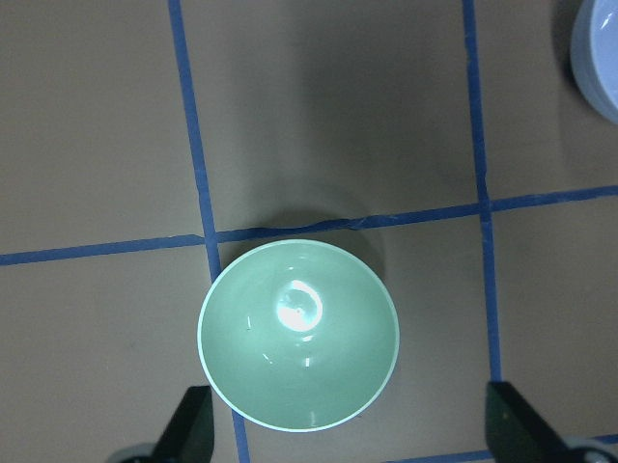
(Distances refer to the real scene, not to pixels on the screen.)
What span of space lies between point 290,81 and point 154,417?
0.324 m

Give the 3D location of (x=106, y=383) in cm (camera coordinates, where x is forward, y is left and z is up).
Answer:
(40.6, 18.6, -13.6)

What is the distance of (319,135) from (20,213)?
26.4 cm

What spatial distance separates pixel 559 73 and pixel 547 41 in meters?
0.028

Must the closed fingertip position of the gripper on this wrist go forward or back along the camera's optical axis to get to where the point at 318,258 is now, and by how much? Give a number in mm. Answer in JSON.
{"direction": "forward", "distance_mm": 203}

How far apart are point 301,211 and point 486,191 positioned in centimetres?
16.1

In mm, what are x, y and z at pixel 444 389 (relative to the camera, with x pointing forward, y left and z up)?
(415, -123, -145)

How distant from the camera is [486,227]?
1.291 ft

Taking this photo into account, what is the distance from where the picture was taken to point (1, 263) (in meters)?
0.389

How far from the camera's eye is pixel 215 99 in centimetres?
37.3

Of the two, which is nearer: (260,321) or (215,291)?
(215,291)

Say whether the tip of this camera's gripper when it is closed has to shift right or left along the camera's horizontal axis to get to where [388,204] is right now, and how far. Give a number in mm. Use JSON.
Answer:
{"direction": "right", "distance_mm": 54}

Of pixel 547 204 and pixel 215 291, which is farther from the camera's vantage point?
pixel 547 204

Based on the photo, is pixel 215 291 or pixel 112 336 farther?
pixel 112 336

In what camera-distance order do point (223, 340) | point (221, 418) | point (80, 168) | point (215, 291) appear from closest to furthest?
point (215, 291) → point (223, 340) → point (80, 168) → point (221, 418)

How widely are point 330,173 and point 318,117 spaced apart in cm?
4.8

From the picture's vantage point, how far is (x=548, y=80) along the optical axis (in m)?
0.375

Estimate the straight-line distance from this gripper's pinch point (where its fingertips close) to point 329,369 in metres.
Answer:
0.226

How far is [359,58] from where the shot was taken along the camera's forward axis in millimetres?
371

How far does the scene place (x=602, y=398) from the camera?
41.9cm

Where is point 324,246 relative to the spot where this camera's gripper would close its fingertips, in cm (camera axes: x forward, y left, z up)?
(15.9, 0.3, 4.8)

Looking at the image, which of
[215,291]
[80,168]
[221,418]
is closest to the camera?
[215,291]

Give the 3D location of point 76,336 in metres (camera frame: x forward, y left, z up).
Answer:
(0.399, 0.210, -0.092)

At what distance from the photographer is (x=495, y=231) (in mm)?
394

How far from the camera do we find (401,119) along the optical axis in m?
0.379

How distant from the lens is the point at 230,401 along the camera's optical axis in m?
0.333

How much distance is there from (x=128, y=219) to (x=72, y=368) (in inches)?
5.82
